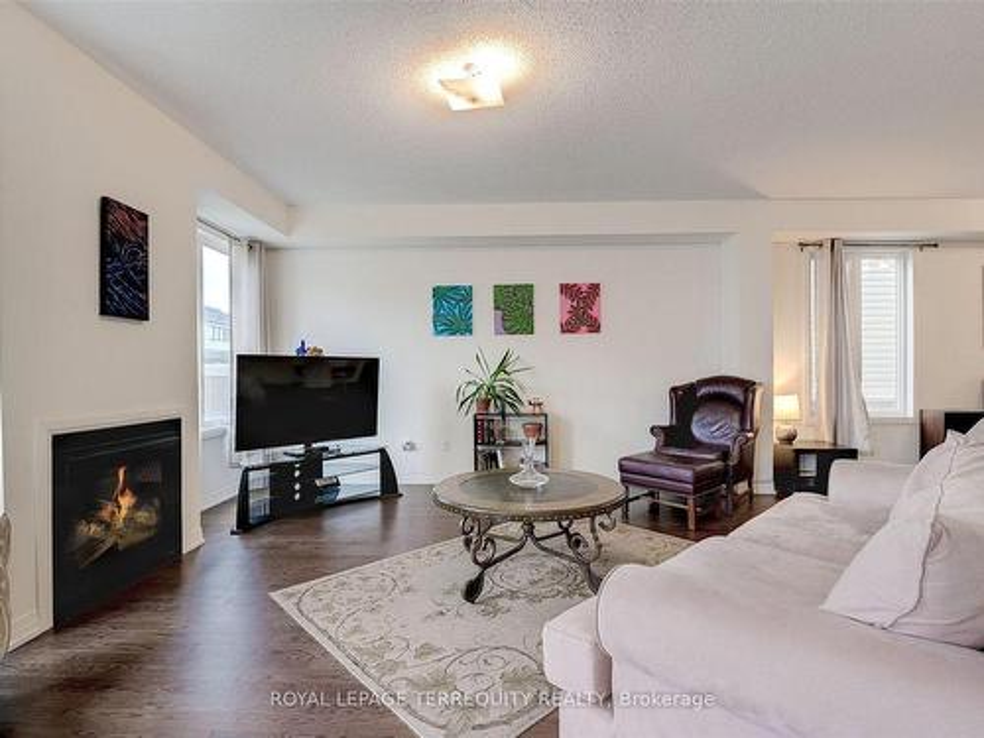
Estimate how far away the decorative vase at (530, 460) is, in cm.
302.7
